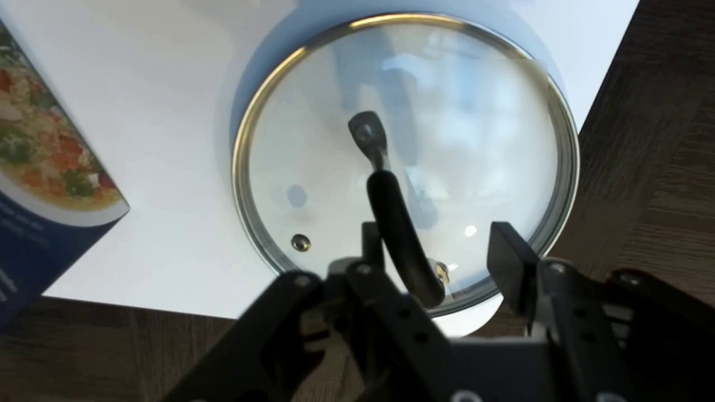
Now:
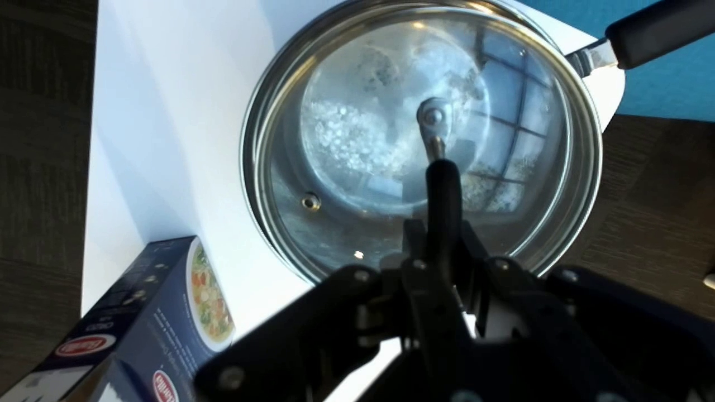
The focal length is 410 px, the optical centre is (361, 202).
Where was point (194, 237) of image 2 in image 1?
out of view
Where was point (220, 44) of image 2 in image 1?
out of view
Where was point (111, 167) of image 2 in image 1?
out of view
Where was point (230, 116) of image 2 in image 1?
out of view
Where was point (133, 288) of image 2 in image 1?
out of view
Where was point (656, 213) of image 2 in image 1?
out of view
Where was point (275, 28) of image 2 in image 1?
out of view
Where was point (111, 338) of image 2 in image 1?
out of view
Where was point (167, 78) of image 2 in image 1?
out of view
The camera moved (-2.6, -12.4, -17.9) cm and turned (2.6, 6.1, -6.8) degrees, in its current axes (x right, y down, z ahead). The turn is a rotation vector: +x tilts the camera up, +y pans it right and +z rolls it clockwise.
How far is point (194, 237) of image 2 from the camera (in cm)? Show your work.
Same point in image 1: out of view, so can't triangulate
Depth ≈ 33.4 cm
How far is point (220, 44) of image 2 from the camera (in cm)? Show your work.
Same point in image 1: out of view, so can't triangulate
Depth ≈ 27.1 cm
